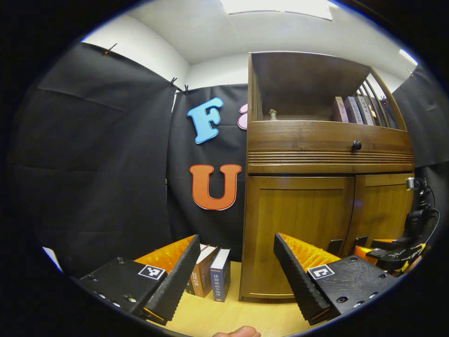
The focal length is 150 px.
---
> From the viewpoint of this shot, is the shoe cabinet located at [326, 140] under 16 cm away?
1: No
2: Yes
1
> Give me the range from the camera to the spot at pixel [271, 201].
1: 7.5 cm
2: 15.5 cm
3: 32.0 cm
3
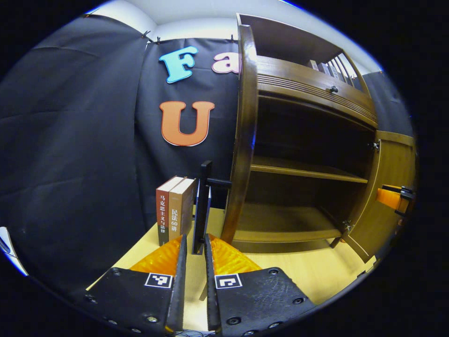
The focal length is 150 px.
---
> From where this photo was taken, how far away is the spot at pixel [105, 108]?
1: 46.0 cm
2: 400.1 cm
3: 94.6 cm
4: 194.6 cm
1
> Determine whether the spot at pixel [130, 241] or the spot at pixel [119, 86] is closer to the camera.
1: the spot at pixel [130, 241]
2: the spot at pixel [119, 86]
2
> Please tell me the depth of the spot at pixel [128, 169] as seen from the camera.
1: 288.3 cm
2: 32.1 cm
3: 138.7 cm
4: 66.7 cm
4
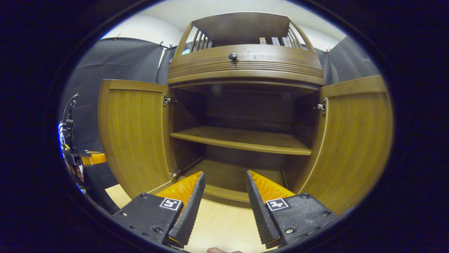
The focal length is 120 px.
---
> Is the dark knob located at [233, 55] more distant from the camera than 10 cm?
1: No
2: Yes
2
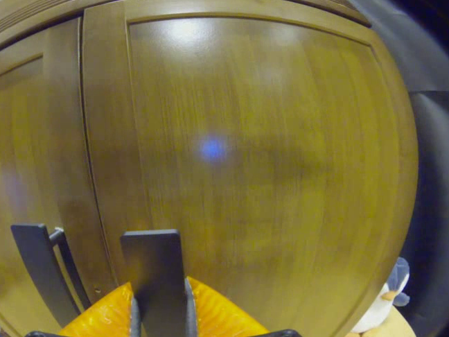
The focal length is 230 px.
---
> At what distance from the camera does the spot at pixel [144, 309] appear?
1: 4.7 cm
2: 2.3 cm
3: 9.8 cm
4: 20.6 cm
3
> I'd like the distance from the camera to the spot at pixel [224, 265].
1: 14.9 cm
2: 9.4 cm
1
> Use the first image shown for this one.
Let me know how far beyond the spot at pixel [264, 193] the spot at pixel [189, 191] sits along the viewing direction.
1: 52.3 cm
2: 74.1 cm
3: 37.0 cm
1
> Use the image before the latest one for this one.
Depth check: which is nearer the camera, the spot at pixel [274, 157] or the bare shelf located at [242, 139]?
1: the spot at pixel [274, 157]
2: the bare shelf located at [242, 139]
2
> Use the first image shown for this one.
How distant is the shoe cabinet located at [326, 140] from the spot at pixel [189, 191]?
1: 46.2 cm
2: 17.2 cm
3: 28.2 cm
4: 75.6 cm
4
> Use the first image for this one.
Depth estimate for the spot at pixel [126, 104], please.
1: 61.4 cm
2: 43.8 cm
1
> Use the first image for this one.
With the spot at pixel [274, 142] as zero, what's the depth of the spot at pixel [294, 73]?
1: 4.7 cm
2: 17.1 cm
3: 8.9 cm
2
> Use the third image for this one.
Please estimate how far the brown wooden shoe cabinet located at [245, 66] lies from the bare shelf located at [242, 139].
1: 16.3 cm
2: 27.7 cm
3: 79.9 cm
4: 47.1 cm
2
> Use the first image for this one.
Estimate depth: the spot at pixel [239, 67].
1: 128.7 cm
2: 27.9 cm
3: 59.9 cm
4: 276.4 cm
1
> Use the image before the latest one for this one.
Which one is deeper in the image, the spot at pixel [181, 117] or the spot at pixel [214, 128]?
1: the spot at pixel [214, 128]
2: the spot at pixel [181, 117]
1
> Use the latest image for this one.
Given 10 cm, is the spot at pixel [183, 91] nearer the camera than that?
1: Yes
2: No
2
